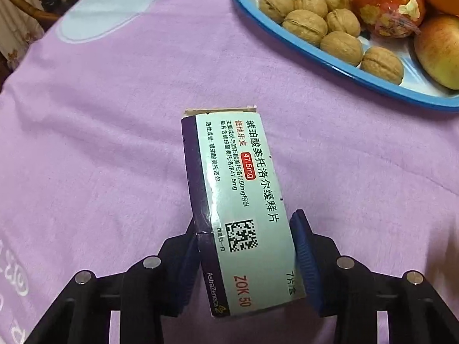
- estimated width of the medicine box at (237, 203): 4.1 centimeters
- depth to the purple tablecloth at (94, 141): 14.5 centimeters
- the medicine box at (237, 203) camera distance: 10.5 centimeters
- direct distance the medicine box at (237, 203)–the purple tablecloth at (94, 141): 11.8 centimeters
